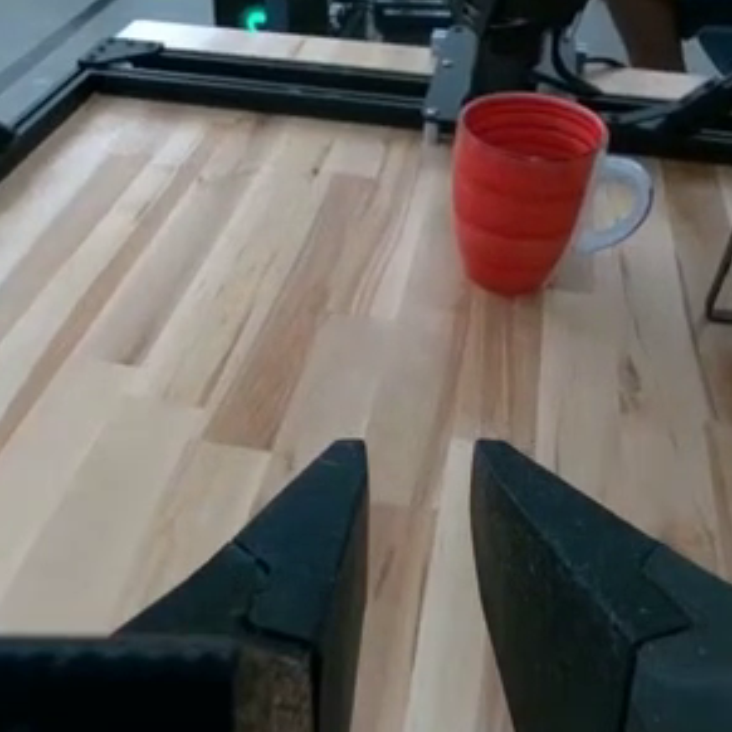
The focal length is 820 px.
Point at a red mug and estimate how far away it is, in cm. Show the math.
Location: (509, 194)
Edges: (553, 96), (553, 272)
Size in pixels = 272 - 96 = 176 px
Real size ≈ 10.6 cm
Depth = focal length · real size / size in pixels = 820 · 10.6 / 176 = 49.4 cm
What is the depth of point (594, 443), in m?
0.428
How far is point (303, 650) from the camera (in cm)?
5.6
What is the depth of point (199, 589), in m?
0.066
